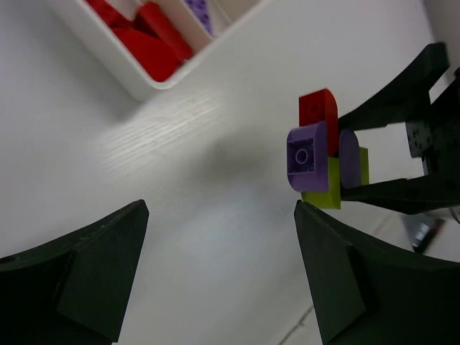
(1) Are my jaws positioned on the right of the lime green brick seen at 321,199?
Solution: No.
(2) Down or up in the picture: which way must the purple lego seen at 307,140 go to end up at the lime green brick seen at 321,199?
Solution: Down.
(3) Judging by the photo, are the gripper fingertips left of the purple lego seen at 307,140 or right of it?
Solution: Left.
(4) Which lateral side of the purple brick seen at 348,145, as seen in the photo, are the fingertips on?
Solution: Left.
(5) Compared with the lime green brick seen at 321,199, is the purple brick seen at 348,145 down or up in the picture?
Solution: Up.
